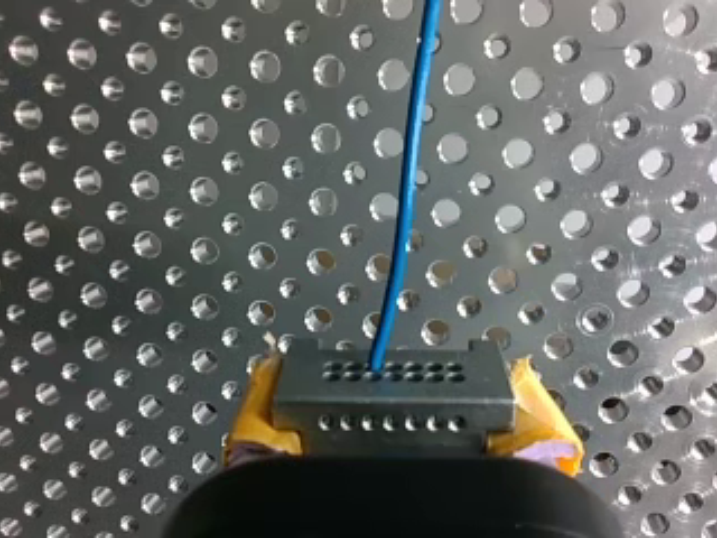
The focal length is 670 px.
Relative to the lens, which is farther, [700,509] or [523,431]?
[700,509]

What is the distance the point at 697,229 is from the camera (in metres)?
0.202

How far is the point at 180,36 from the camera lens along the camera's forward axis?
215 mm

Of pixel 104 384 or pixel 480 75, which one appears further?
pixel 104 384

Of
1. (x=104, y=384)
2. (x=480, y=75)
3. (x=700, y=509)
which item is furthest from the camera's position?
(x=104, y=384)

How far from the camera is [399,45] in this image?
0.671ft

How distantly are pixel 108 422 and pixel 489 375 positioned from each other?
0.181m

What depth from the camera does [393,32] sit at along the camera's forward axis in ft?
0.670

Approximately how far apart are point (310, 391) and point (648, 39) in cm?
14.7

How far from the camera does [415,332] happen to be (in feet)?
0.738

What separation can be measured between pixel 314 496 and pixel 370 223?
0.147 m

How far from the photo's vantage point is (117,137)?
0.226m

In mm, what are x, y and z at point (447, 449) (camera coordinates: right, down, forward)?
(15, 31, 116)

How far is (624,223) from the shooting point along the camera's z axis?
0.674ft

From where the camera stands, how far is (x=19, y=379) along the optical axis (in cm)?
25.4

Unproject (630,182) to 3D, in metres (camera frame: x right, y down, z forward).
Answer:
(0.082, -0.026, 0.202)

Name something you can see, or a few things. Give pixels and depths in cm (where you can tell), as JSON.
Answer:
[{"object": "blue cable", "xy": [406, 169]}, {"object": "dark grey connector", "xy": [395, 379], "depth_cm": 12.0}]

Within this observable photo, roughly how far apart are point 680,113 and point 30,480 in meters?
0.264
